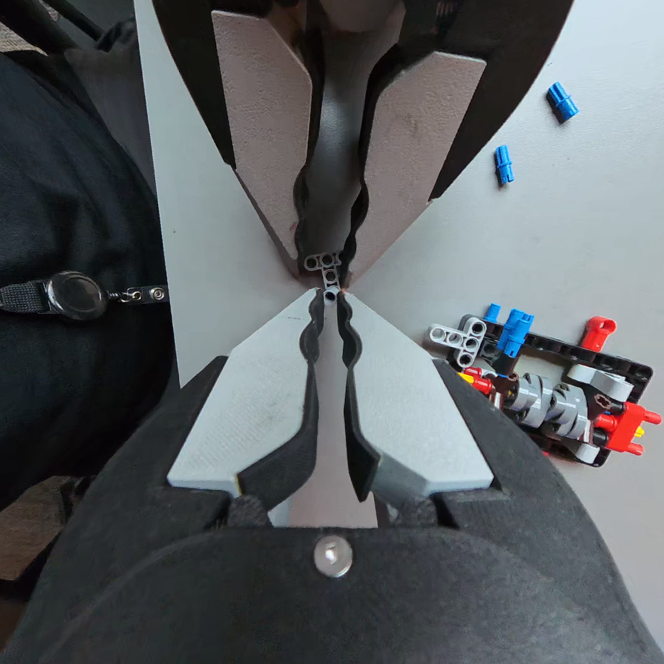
The scene depth at point [354, 334] is 106 mm.
The depth of point [416, 360] is 95 mm.
The distance between the lens and point [120, 26] is 293 mm.
In camera coordinates, point [297, 105] has a depth of 92 mm.
